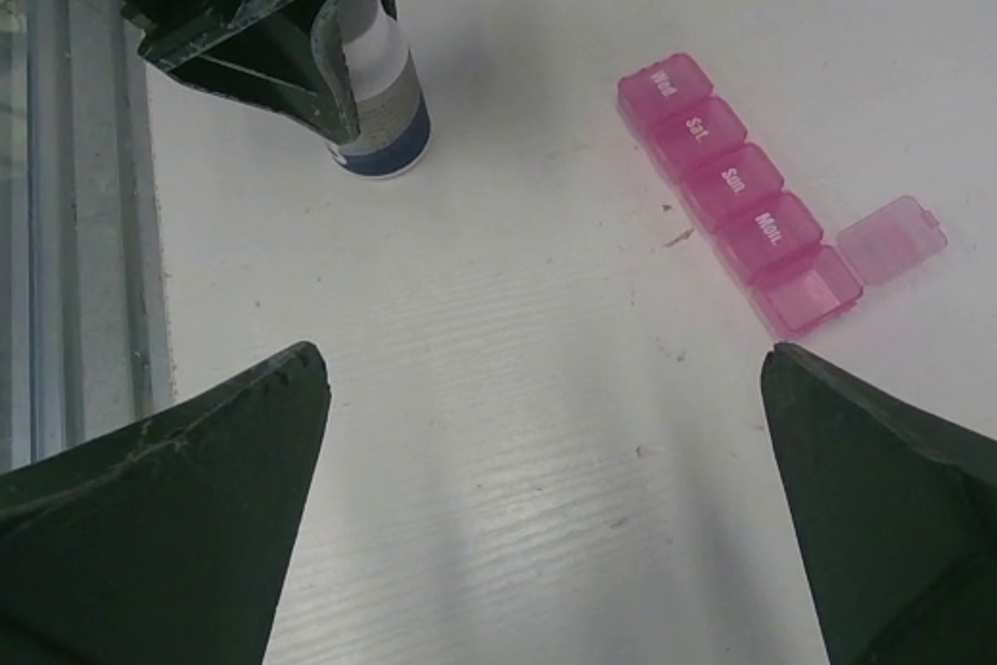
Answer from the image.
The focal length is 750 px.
Depth reading at the lid at pixel x=902, y=234 (millimetres)?
309
what depth is the white bottle at pixel x=394, y=119 at
In millimetres, please.
331
would the lid at pixel x=902, y=234 be more than 10 mm across
Answer yes or no.
Yes.
What is the longest measurement of the lid at pixel x=902, y=234 (millimetres)?
41
